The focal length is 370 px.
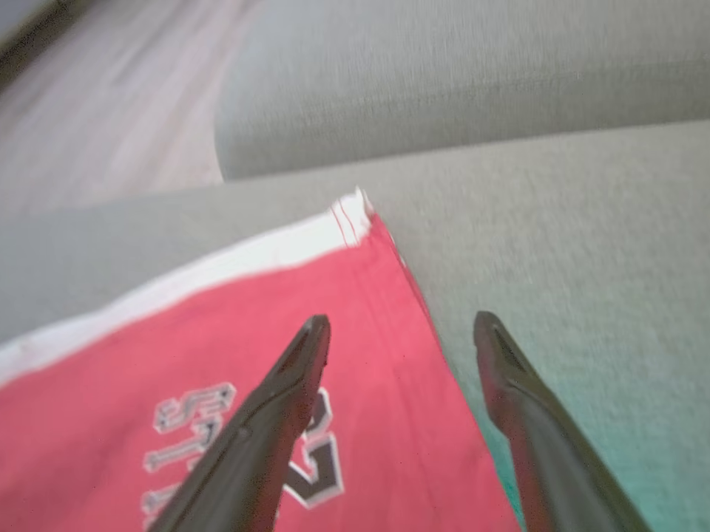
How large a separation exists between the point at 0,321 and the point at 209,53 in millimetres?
1655

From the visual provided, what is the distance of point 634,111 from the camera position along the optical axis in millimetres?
280

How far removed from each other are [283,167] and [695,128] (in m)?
0.33

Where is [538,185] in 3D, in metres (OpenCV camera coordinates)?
(0.090, -0.039, 0.172)

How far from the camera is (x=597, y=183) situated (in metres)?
0.16

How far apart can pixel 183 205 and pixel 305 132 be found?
152 millimetres

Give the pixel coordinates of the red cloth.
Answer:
[143, 369]

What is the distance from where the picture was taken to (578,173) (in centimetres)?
16.9

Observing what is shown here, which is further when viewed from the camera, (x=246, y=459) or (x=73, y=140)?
(x=73, y=140)

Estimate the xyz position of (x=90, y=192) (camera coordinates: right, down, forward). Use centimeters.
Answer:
(-81.2, -22.4, 121.6)

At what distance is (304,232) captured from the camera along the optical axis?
207mm

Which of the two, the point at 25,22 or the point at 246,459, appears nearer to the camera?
the point at 246,459

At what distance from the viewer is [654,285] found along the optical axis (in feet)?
0.40

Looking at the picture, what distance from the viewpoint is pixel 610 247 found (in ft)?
0.45

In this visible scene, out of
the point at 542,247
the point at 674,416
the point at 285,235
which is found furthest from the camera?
the point at 285,235

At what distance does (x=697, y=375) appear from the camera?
9.8 centimetres

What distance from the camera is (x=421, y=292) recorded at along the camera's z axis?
0.15 m

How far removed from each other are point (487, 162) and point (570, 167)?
1.65 inches
